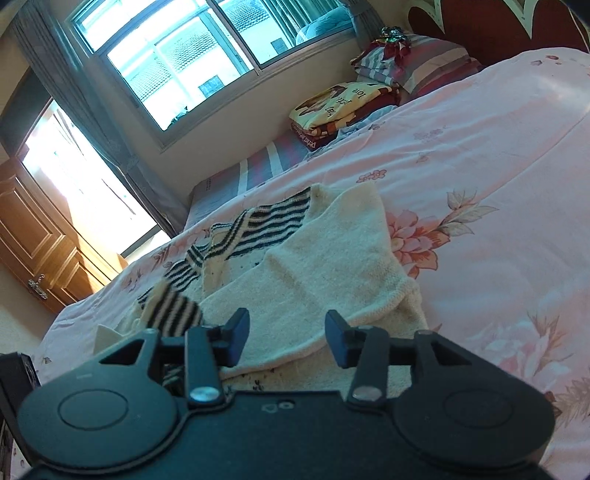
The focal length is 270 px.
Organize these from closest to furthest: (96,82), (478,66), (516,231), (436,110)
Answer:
(516,231) → (436,110) → (478,66) → (96,82)

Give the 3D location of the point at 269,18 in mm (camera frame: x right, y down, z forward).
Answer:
(-198, -2460, 2127)

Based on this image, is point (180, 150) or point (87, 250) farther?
point (87, 250)

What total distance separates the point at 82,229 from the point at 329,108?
228.8 centimetres

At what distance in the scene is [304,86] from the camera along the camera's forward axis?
5.147 feet

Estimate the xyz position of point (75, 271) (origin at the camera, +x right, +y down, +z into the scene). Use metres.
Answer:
(-1.741, 0.160, 1.758)

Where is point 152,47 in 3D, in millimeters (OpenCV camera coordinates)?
(-943, -1424, 1344)

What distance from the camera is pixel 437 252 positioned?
20.3 centimetres

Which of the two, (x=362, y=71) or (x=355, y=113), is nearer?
(x=355, y=113)

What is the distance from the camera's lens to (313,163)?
416mm

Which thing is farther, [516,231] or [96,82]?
[96,82]

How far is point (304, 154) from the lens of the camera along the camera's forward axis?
48.91 inches

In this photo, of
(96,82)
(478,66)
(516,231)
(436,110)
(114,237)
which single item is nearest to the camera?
(516,231)

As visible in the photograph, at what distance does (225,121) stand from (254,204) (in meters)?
1.509

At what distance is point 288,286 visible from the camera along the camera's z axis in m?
0.261

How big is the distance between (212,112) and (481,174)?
1.769m

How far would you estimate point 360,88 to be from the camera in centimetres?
112.5

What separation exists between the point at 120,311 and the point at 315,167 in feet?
1.438

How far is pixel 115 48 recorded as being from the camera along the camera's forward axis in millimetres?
1247

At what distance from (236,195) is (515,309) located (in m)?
1.325

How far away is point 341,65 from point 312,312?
1845 mm

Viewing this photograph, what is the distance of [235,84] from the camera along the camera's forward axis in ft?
5.098

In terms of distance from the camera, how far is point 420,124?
346mm
